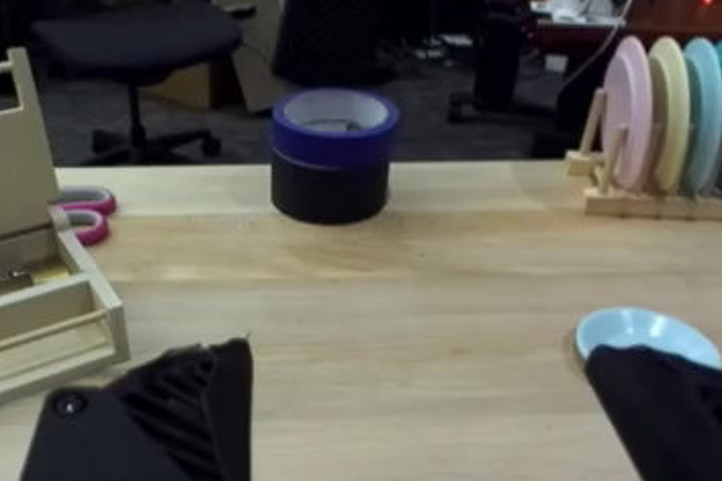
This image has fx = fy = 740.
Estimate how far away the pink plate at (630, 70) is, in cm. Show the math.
Real size ≈ 10.7 cm
Edges: (620, 184), (634, 37)
Size in the image = √((634 - 620)² + (184 - 37)²) = 148 px
Distance from the camera = focal length · real size / size in the image = 740 · 10.7 / 148 = 53.5 cm
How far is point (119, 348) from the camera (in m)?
0.446
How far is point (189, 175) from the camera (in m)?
0.650
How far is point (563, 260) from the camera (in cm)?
53.4
